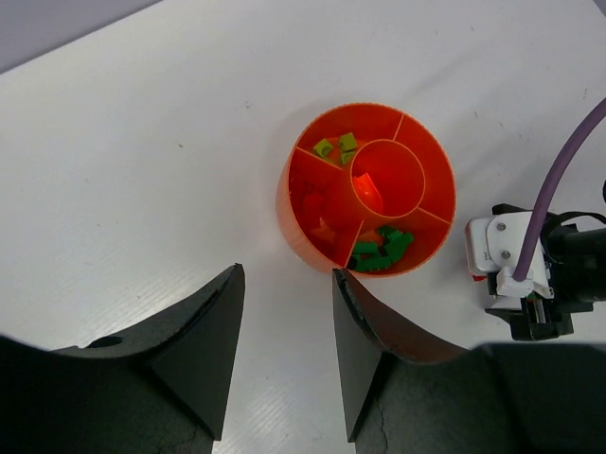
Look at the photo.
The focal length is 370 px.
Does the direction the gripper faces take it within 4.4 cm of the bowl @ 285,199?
No
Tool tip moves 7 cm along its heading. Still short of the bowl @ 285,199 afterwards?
Yes
